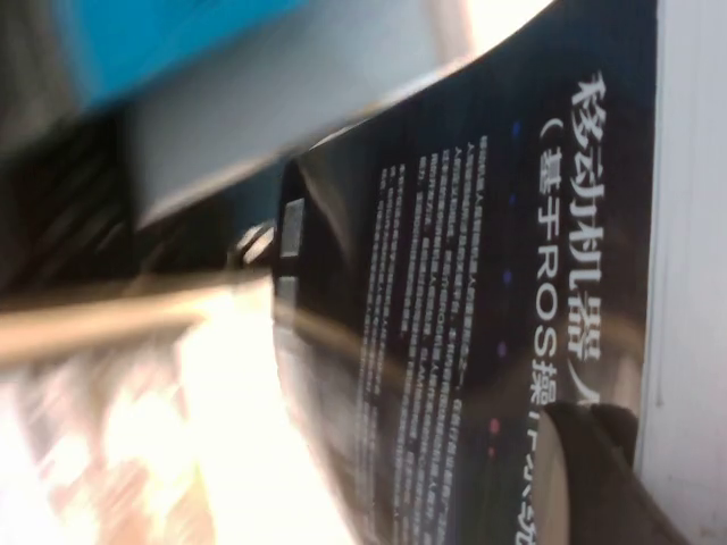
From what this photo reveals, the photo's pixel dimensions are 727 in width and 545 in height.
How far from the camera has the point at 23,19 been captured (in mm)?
295

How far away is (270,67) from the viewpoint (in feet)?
1.076

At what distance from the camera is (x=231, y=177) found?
0.348m

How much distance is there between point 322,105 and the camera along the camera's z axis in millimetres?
331

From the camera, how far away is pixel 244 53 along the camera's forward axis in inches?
12.95

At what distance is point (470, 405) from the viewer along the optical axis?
0.156 metres

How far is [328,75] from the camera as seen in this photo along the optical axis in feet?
1.082

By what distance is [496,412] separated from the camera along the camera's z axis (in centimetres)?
14.5
